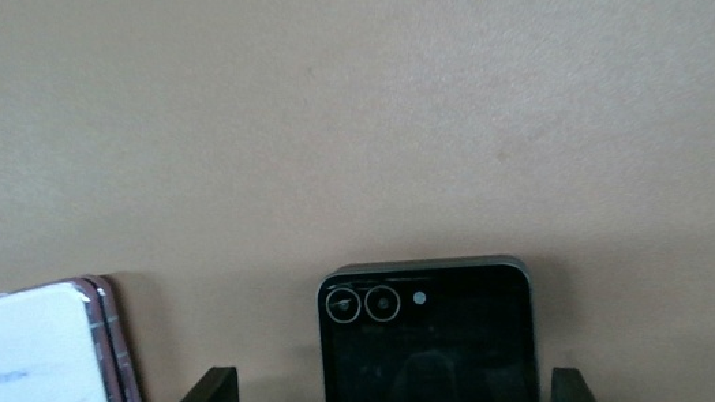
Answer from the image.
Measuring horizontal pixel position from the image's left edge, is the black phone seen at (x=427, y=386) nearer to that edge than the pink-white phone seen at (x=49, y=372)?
No.
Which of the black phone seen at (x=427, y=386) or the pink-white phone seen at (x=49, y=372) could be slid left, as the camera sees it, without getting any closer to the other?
The pink-white phone.
